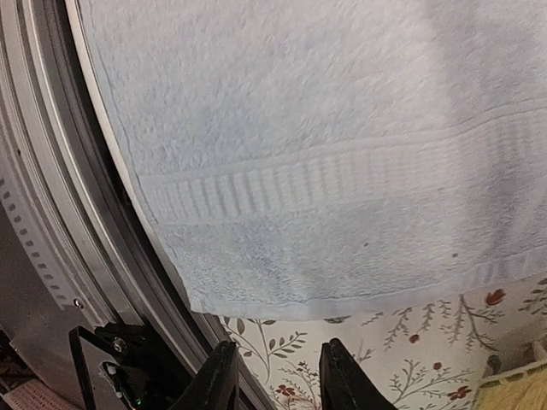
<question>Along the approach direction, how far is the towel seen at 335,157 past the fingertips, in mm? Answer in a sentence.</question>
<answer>In the gripper's forward direction, the gap from the tips to the towel seen at 335,157 measures 42 millimeters.</answer>
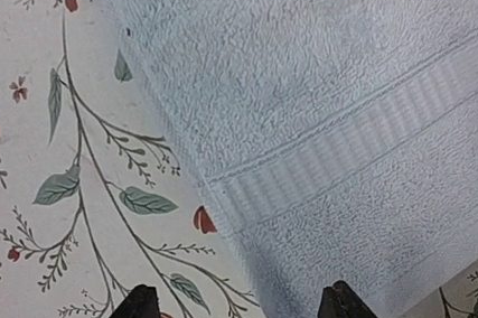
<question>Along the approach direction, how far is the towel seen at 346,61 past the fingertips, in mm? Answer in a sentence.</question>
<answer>In the gripper's forward direction, the gap from the tips to the towel seen at 346,61 measures 74 millimeters.</answer>
